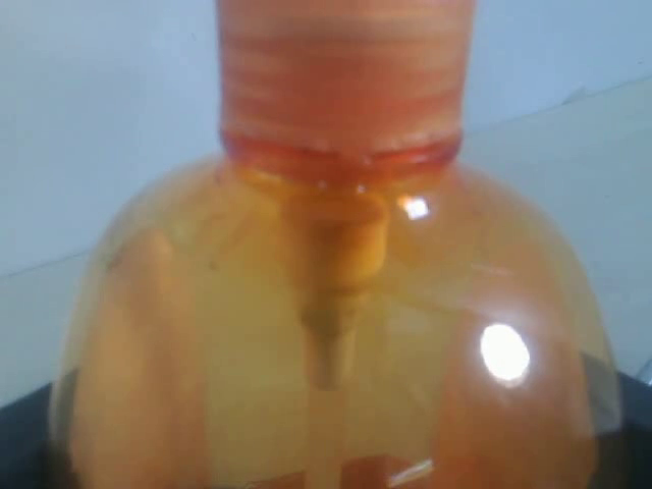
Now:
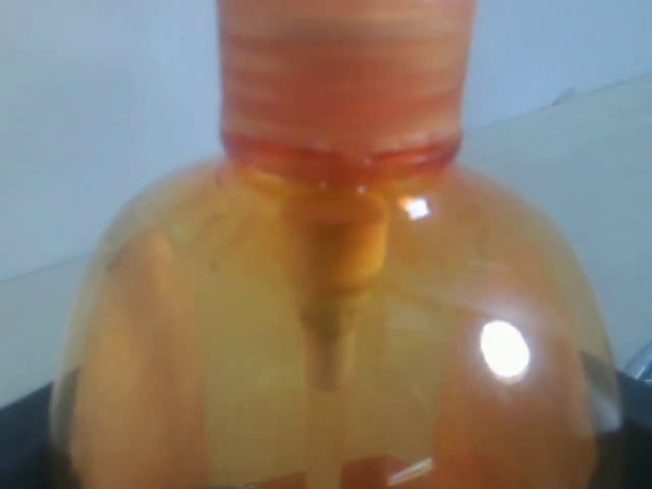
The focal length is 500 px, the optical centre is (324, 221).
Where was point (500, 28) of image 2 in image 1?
[511, 25]
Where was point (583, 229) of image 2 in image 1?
[592, 229]
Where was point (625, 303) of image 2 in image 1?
[634, 303]
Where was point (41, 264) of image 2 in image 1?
[48, 256]
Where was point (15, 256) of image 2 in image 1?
[23, 248]
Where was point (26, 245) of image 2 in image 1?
[34, 237]
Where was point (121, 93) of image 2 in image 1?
[130, 86]
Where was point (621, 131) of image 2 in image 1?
[632, 131]
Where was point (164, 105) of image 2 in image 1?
[173, 99]
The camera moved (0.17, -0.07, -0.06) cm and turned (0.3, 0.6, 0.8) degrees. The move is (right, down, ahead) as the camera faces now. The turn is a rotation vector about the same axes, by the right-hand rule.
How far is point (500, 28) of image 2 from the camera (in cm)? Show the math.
In image 1: (511, 25)
Lens distortion: small
Corrected for the turn = (511, 25) rotated by (-0.3, -0.6, -0.8) degrees = (502, 26)
Disparity in x = 502 - 500 = 2 px, too small to triangulate
Depth ~ 45.1 cm
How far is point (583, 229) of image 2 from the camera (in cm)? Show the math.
In image 1: (592, 229)
Lens distortion: small
Corrected for the turn = (592, 229) rotated by (-0.3, -0.6, -0.8) degrees = (585, 228)
Disparity in x = 585 - 583 = 2 px, too small to triangulate
Depth ~ 35.9 cm
